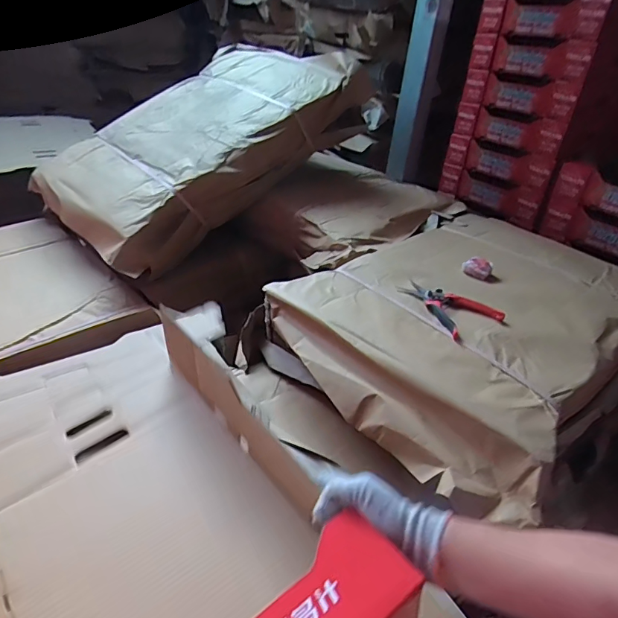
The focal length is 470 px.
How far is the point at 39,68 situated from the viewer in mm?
2186

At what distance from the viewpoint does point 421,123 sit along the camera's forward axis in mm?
1310

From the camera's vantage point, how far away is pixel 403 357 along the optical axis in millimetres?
705

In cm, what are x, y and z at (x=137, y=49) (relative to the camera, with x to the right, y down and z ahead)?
(-84.7, -128.0, 233.5)

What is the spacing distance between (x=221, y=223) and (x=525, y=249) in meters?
0.735

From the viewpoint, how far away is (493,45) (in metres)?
1.337

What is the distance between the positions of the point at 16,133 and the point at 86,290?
1043 mm

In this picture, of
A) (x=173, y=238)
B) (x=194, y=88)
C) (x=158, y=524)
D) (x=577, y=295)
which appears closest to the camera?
(x=158, y=524)

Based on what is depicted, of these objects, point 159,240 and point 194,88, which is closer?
point 159,240

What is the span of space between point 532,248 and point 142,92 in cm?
212.6

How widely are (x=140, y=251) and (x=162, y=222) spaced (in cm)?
8.5

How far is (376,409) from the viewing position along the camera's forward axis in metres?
0.680

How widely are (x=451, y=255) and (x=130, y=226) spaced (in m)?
0.705

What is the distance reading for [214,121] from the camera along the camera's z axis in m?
1.217

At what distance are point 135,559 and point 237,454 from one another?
156mm

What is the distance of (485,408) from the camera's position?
63.0 centimetres

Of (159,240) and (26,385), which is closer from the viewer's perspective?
(26,385)

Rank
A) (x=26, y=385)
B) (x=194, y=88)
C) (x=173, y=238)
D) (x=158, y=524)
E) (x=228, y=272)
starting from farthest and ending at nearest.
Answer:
(x=194, y=88) → (x=228, y=272) → (x=173, y=238) → (x=26, y=385) → (x=158, y=524)

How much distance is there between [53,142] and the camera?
1.629 m

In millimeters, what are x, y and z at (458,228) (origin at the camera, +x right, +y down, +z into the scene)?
(377, -202, 1195)

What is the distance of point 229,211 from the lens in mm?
1154

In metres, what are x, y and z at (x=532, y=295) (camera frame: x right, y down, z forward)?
(0.432, -0.027, 0.917)

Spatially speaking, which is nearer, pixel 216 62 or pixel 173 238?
pixel 173 238
